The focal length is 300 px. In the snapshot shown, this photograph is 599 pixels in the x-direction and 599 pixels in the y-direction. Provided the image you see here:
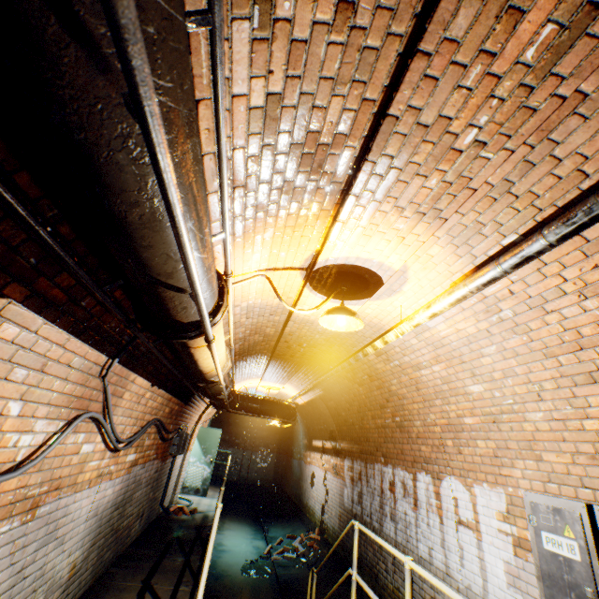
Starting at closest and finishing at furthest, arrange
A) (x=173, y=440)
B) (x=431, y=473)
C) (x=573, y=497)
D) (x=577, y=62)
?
(x=577, y=62) → (x=573, y=497) → (x=431, y=473) → (x=173, y=440)

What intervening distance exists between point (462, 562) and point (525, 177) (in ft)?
15.0

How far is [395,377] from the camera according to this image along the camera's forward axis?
5.08 meters

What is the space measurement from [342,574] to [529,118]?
9.02 m

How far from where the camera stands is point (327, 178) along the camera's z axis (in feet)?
7.32

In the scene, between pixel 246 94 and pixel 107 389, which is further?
pixel 107 389

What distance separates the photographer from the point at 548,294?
246 centimetres

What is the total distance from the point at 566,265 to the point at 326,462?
31.6 ft

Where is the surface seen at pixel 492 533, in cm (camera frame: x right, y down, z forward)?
(223, 271, 346)

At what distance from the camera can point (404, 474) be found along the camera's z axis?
5.36 meters

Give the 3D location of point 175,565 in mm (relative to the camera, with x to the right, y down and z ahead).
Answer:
(-1999, 4293, 4828)

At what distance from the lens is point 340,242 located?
278 cm

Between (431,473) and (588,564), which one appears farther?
(431,473)

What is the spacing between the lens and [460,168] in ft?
6.30

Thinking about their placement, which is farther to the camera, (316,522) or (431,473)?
(316,522)

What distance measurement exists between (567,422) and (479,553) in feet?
6.96

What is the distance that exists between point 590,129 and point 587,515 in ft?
9.27

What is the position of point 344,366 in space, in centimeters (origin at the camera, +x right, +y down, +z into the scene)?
(78, 115, 513)

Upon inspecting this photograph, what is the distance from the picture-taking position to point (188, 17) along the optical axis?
2.60 ft

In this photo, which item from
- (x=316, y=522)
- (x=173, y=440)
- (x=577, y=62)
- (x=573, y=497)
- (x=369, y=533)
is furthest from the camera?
(x=316, y=522)

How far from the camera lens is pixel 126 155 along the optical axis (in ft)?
2.48

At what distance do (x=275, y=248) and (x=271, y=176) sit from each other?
0.96m

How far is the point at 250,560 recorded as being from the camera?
8.16 m
